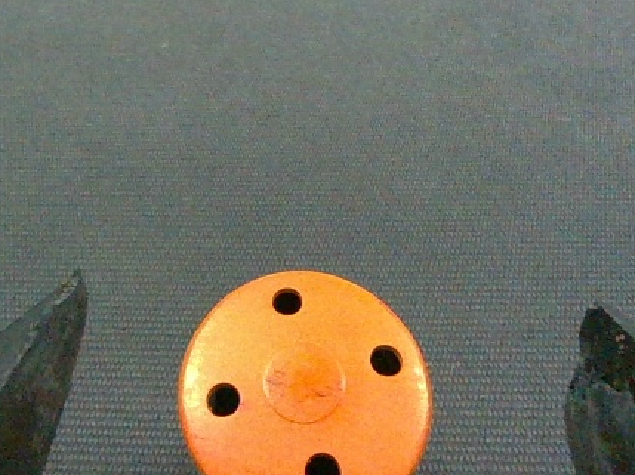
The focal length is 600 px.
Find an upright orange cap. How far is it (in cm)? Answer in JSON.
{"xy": [305, 388], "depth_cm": 10.2}
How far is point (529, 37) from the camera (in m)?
0.301
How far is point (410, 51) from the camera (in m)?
0.296
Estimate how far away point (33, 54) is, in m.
0.307
